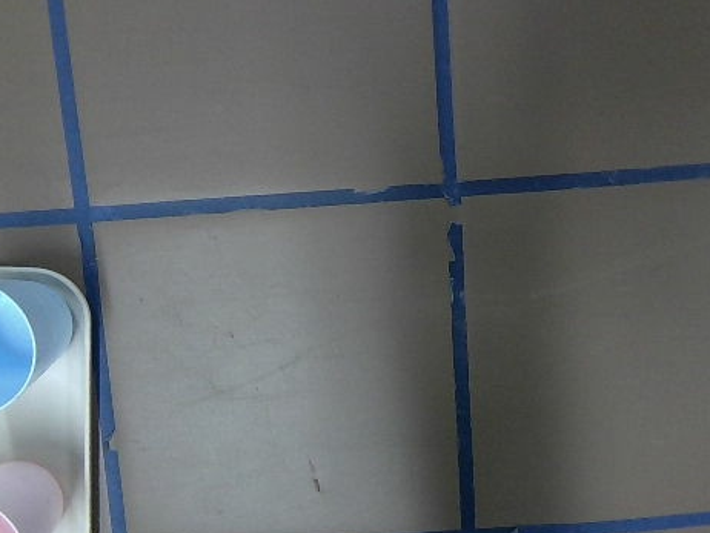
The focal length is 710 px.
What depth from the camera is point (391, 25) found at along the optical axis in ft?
1.499

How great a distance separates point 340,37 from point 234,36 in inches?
2.63

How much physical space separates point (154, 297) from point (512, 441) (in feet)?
0.856

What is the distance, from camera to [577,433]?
1.590ft

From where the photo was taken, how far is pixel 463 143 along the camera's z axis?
1.525 ft

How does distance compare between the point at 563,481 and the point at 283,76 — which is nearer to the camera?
the point at 283,76

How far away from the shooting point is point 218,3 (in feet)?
1.488

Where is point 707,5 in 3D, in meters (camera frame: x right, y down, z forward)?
(0.223, -0.165, 0.460)

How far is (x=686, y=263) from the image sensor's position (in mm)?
475

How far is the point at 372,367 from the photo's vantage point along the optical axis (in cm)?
47.8

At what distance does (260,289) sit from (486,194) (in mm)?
161

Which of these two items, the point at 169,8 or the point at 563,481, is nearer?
the point at 169,8

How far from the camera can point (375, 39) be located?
1.501 ft

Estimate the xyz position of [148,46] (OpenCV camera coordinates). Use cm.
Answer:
(-13.0, -13.9, 45.5)

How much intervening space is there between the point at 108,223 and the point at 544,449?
330mm

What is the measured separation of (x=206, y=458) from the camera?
1.579 feet

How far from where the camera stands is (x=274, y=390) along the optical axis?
0.478m

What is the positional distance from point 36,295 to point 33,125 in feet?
0.377

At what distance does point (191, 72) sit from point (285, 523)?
0.307 m

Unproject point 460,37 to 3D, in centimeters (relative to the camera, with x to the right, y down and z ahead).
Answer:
(6.7, -14.5, 45.9)
